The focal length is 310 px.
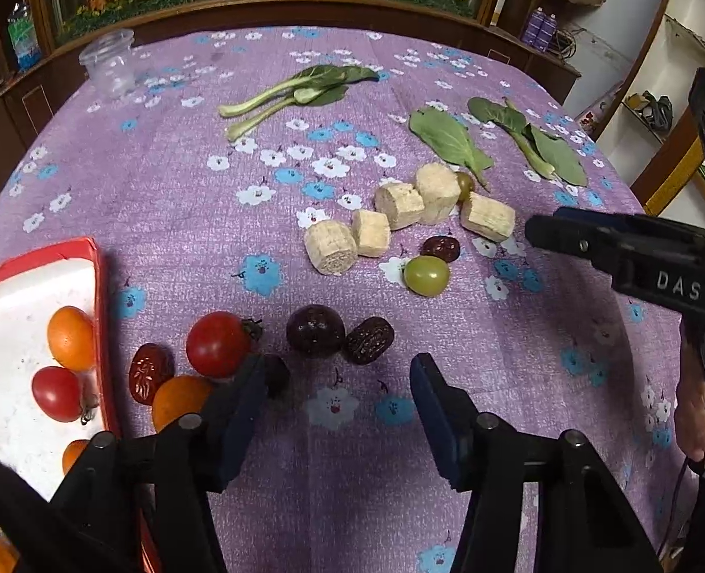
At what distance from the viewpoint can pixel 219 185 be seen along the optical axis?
0.684 ft

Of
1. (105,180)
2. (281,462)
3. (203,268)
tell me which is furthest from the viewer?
(105,180)

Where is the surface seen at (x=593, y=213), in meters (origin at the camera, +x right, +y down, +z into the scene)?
(0.154, -0.045, 0.153)

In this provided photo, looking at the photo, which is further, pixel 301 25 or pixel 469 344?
pixel 301 25

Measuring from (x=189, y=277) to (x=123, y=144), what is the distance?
187 millimetres

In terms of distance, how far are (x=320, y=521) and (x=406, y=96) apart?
15.67 inches

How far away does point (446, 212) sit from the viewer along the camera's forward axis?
0.691ft

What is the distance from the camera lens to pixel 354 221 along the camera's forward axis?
0.190 meters

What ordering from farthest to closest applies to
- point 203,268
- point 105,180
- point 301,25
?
point 301,25 > point 105,180 > point 203,268

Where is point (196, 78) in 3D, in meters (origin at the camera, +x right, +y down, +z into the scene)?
(-0.192, -0.259, 0.293)

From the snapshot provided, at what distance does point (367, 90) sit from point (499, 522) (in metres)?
0.383

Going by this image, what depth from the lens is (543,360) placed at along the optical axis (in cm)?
17.8

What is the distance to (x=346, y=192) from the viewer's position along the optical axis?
22.1 centimetres

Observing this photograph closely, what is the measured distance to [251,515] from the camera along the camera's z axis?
11.5 cm

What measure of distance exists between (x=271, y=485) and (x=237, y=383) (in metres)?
0.070

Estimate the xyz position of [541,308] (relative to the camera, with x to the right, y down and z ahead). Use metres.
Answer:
(0.137, 0.017, 0.198)

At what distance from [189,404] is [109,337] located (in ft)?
0.273

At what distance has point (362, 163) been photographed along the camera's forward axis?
23.9 centimetres

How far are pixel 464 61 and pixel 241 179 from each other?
506 millimetres

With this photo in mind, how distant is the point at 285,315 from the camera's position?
16.9 cm

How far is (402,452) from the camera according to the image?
0.142 metres

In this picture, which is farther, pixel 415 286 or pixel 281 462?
pixel 415 286

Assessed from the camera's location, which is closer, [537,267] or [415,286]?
[415,286]
